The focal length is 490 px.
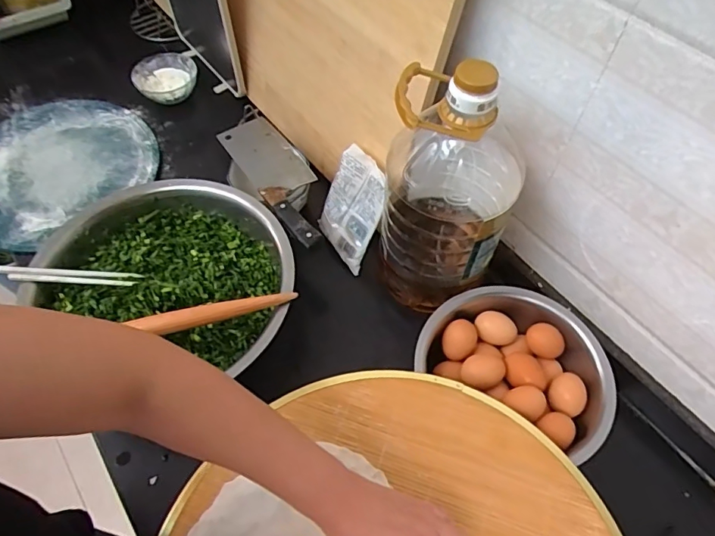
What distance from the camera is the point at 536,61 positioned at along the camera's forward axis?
526 millimetres

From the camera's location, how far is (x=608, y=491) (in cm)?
57.1

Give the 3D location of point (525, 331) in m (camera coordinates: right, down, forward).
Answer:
(0.228, 0.087, 0.660)

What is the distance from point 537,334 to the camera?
637 millimetres

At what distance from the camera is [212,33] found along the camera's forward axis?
1.009m

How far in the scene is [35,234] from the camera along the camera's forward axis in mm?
771

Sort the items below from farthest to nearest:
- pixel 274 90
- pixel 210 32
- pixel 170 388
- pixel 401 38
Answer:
pixel 210 32 → pixel 274 90 → pixel 401 38 → pixel 170 388

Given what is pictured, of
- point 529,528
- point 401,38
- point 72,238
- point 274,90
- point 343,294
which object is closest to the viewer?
point 529,528

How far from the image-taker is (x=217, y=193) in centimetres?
72.7

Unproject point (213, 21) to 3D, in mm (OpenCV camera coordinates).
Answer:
(-286, -492, 972)

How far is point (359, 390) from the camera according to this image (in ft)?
1.802

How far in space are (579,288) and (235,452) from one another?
1.609 feet

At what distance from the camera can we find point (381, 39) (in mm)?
635

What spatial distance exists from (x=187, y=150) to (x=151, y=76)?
0.632 feet

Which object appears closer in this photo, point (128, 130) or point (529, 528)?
point (529, 528)

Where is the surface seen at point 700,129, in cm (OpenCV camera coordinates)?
(30.0, -12.1, 42.6)

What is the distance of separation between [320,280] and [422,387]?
0.298m

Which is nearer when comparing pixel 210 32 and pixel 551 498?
pixel 551 498

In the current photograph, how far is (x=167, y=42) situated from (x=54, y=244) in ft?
1.965

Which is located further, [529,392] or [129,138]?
[129,138]

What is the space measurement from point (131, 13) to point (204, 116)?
355mm

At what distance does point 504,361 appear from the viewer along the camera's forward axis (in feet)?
2.033

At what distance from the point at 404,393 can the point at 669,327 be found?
0.317m
